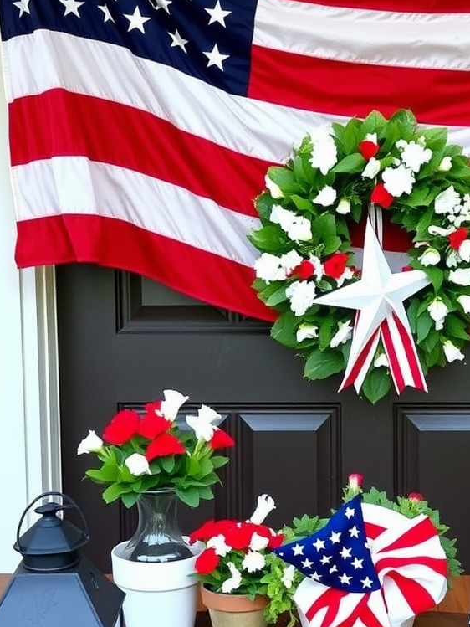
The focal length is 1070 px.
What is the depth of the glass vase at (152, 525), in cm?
134.0
